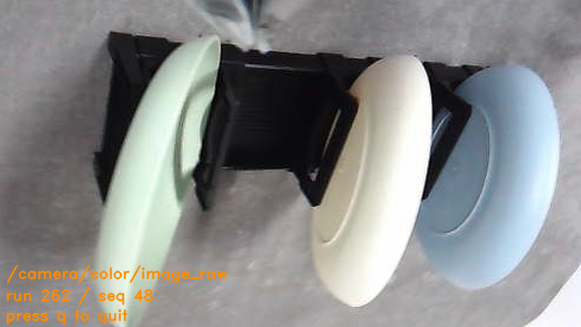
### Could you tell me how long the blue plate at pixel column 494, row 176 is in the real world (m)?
0.19

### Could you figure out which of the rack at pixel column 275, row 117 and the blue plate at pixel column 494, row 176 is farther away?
rack

